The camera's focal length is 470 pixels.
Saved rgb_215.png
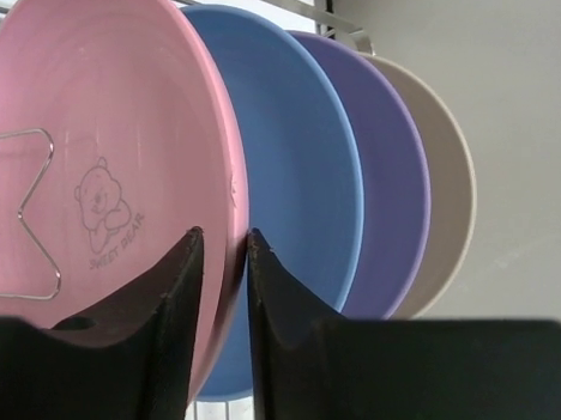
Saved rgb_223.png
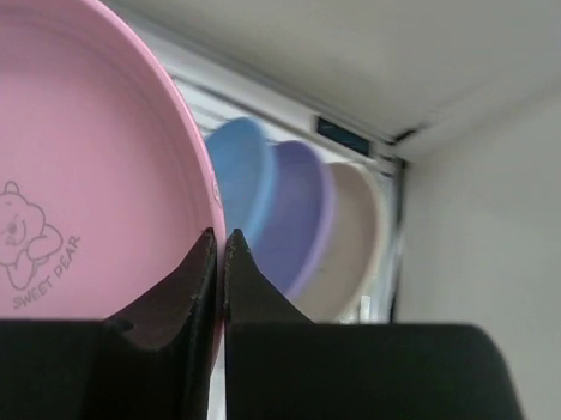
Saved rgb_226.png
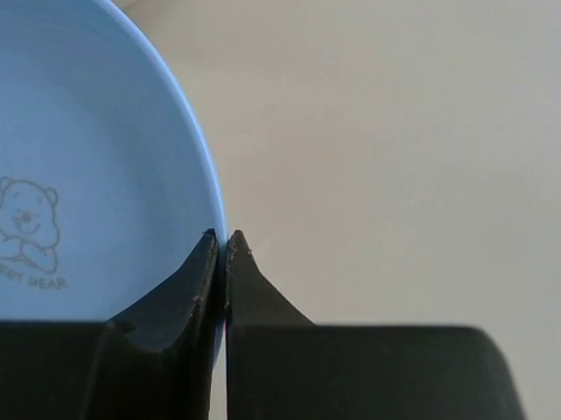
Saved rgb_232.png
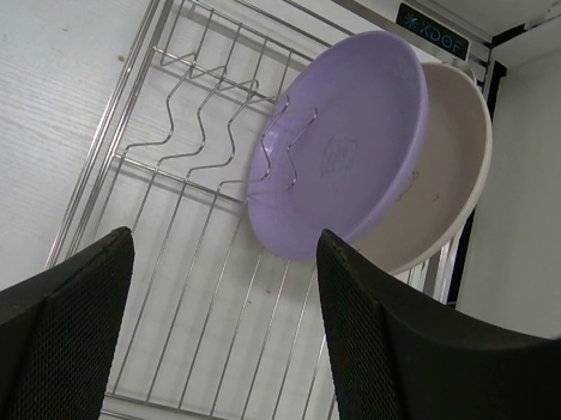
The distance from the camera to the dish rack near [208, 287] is 0.450m.
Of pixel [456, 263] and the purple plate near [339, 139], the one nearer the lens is the purple plate near [339, 139].
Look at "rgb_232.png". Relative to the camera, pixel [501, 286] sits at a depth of 0.578m.
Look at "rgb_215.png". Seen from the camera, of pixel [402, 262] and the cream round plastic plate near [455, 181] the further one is the cream round plastic plate near [455, 181].
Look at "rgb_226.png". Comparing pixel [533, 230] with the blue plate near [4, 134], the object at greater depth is pixel [533, 230].
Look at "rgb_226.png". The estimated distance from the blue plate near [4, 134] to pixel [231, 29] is 0.380m.
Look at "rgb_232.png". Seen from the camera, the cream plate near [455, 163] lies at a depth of 0.366m.
